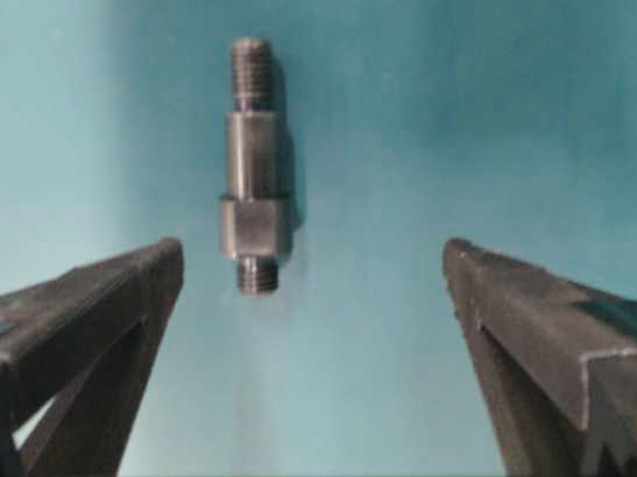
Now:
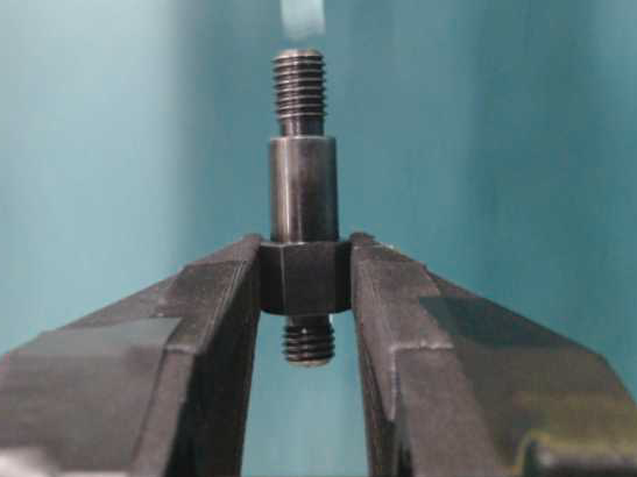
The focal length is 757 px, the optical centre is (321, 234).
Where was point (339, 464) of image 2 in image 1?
[265, 314]
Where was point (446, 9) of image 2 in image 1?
out of view
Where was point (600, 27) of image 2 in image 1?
out of view
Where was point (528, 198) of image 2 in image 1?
[471, 43]
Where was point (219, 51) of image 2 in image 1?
out of view
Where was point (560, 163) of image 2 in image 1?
[509, 3]
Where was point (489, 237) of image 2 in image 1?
[426, 87]
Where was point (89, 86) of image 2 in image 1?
out of view
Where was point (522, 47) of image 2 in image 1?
out of view
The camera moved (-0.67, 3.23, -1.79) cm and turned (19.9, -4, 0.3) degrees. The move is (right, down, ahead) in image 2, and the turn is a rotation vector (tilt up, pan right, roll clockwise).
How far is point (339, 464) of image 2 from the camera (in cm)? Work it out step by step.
Same point in image 1: (265, 314)
Lens distortion: small
Without the rotation = (265, 314) rotated by (-19.9, 4, -0.3) degrees = (317, 602)
Disparity in y = 602 - 464 = 138 px
Pixels from centre = 602 - 234 = 368 px
Depth = (focal length * move down - pixels from centre * move ahead) / disparity = (757 * 3.23 - 368 * (-1.79)) / 138 = (2445.11 - (-658.72)) / 138 = 3103.83 / 138 = 22.5 cm
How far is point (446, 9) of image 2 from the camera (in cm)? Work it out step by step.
Same point in image 1: out of view, so can't triangulate
Depth by eye ≈ 23.7 cm
